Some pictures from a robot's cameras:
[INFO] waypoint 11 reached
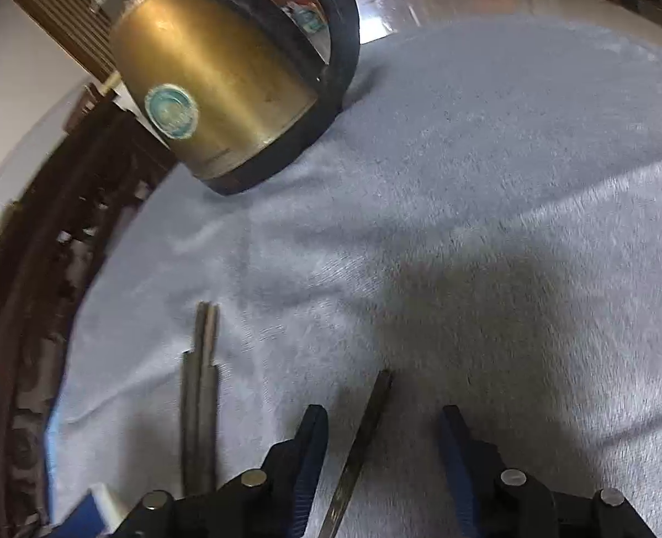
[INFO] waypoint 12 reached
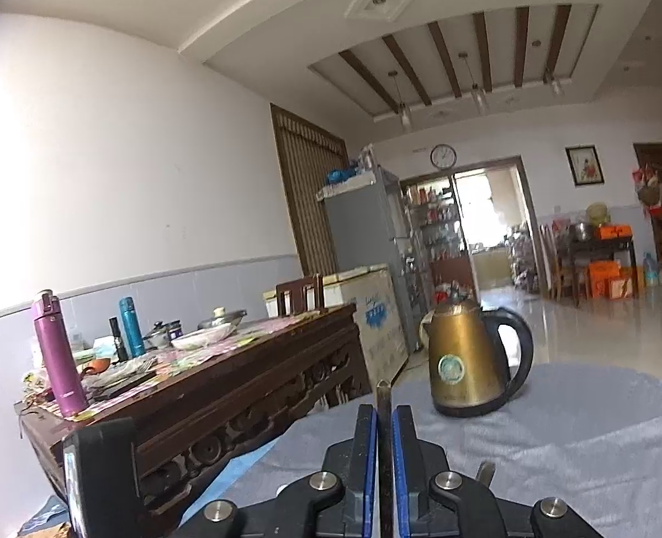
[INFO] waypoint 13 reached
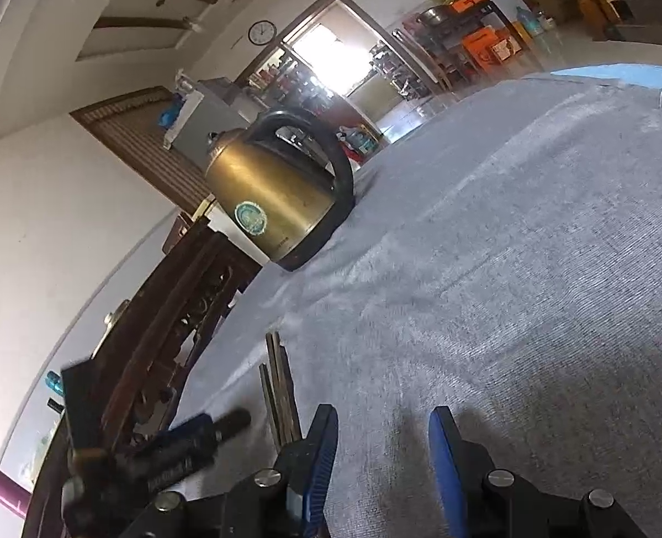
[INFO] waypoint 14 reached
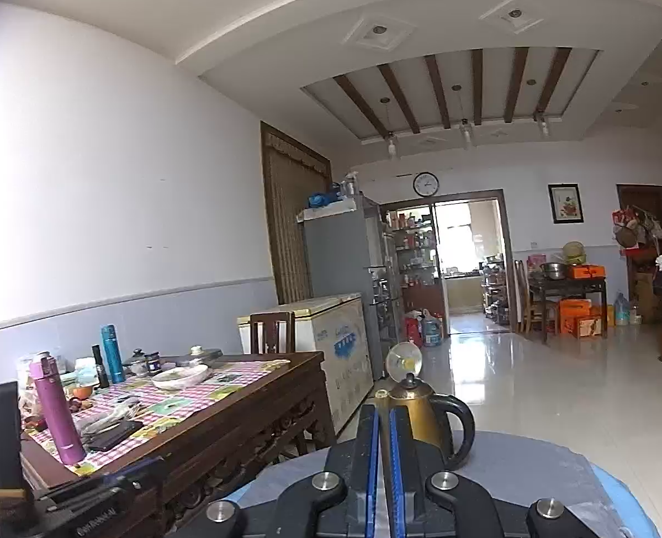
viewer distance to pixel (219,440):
0.687 m
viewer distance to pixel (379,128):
3.807 m
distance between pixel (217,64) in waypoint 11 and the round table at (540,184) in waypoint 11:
0.225 m
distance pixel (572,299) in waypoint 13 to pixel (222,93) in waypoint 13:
3.269 m
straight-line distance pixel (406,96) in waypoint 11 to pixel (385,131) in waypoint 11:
0.050 m
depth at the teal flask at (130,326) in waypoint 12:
1.129 m
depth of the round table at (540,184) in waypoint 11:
0.146 m
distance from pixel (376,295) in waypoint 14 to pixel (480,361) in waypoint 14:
1.288 m
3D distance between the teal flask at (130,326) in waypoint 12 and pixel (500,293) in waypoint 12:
4.691 m
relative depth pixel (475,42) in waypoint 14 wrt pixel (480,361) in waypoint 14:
-1.174 m
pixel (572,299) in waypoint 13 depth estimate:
0.121 m
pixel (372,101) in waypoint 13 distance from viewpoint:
4.464 m
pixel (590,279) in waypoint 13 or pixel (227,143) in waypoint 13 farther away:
pixel (227,143) in waypoint 13
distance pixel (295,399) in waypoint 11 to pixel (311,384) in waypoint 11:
0.011 m
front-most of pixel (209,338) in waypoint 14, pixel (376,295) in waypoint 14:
pixel (209,338) in waypoint 14
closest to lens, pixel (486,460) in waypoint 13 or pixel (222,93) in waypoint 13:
pixel (486,460) in waypoint 13
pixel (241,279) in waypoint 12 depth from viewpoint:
2.192 m
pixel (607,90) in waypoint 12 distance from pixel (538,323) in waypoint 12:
3.752 m
